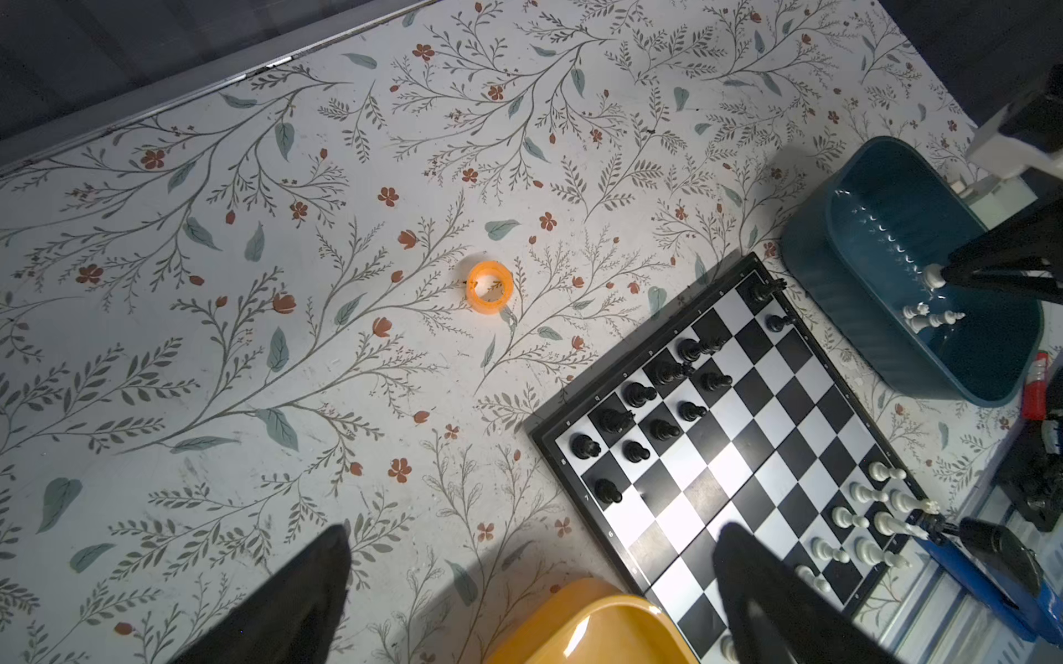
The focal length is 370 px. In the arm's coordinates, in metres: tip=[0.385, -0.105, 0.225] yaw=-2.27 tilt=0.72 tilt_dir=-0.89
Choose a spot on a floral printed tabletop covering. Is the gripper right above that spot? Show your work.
Floral printed tabletop covering: pixel (260, 381)
Going straight down, the gripper lands at: (484, 468)
Offset right in the picture ≈ -0.166 m
Offset up in the picture ≈ 0.062 m
Picture right, in the arm's axes = (cos(yaw), sin(yaw)) = (cos(-2.27), sin(-2.27)) = (-0.644, -0.765)
Picture up, in the arm's axes = (-sin(yaw), cos(yaw)) = (0.765, -0.644)
Move = offset right × picture right + offset up × picture up = -0.166 × (-0.644, -0.765) + 0.062 × (0.765, -0.644) = (0.154, 0.087) m
Target = tip + move = (0.385, -0.105) + (0.154, 0.087) = (0.539, -0.018) m
Length of the move = √(0.154² + 0.087²) = 0.177 m
Lined up (within 0.02 m)? 0.177 ≥ 0.02, so no
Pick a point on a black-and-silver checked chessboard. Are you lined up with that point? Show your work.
Black-and-silver checked chessboard: pixel (762, 466)
Going straight down, the gripper lands at: (484, 468)
Offset right in the picture ≈ 0.242 m
Offset up in the picture ≈ -0.004 m
Picture right, in the arm's axes = (cos(yaw), sin(yaw)) = (cos(-2.27), sin(-2.27)) = (-0.644, -0.765)
Picture up, in the arm's axes = (-sin(yaw), cos(yaw)) = (0.765, -0.644)
Move = offset right × picture right + offset up × picture up = 0.242 × (-0.644, -0.765) + (-0.004) × (0.765, -0.644) = (-0.159, -0.183) m
Target = tip + move = (0.385, -0.105) + (-0.159, -0.183) = (0.226, -0.288) m
Length of the move = √((-0.159)² + (-0.183)²) = 0.242 m
Lined up (within 0.02 m)? 0.242 ≥ 0.02, so no
